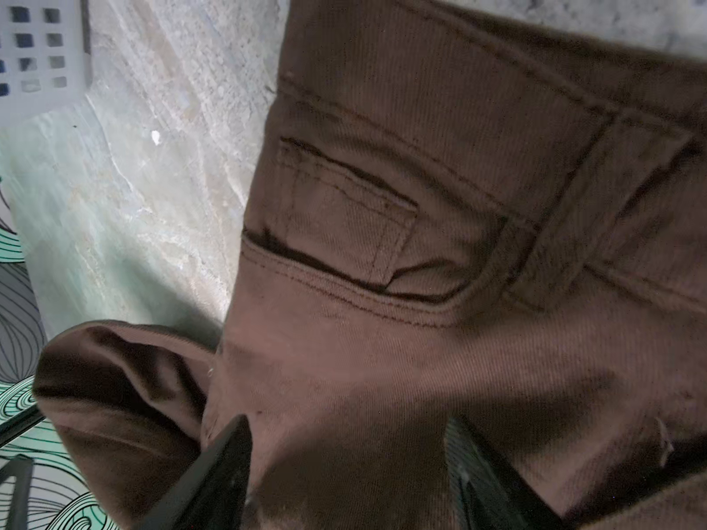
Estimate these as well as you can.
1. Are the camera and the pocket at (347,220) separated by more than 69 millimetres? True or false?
True.
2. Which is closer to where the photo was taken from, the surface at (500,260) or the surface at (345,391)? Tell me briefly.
Should be the surface at (500,260).
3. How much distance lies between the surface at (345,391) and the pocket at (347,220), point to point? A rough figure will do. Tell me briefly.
Looks like 83 millimetres.
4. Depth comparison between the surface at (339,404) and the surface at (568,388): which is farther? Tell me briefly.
That would be the surface at (339,404).
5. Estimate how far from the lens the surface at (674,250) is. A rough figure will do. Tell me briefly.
Looks like 75 millimetres.
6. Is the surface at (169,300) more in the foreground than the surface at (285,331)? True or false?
False.
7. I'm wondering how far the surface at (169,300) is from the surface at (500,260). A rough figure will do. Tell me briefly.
Close to 248 millimetres.
